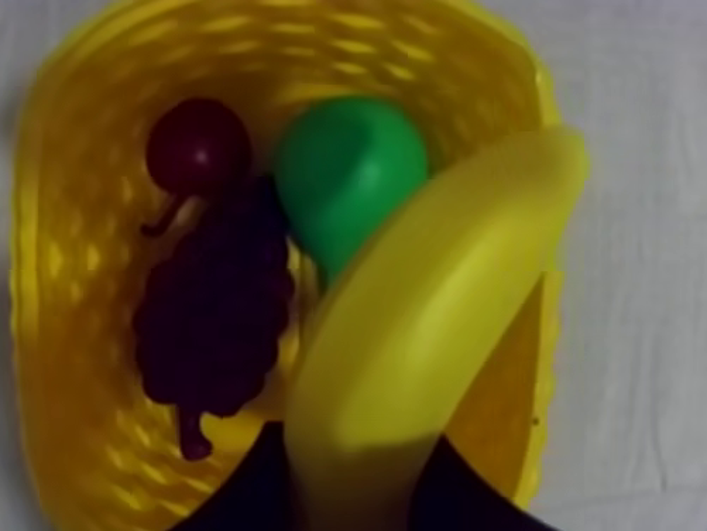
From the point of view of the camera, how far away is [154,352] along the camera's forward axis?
212mm

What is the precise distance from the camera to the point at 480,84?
18.7cm

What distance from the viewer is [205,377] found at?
21.7cm

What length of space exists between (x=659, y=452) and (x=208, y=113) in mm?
319

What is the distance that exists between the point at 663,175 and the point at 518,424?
0.615 feet

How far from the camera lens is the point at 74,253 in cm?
18.9

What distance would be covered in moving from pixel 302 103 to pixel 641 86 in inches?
7.84

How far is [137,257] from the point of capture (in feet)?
0.708

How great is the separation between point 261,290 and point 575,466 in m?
0.218

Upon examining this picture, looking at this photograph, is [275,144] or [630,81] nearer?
[275,144]

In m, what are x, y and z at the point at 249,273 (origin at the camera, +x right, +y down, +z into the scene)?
(-0.042, 0.003, 0.216)

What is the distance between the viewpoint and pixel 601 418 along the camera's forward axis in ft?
0.955

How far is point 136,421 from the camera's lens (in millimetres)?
217

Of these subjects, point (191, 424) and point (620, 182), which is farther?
point (620, 182)

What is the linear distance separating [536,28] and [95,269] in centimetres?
25.6

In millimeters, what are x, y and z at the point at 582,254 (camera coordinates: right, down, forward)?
(126, -6, 283)

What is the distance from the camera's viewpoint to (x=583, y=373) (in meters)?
0.289

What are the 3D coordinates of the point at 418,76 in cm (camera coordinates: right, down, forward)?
(2.5, -7.3, 20.2)

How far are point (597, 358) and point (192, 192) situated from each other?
0.233 meters

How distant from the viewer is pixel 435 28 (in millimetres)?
177

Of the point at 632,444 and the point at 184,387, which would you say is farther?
the point at 632,444
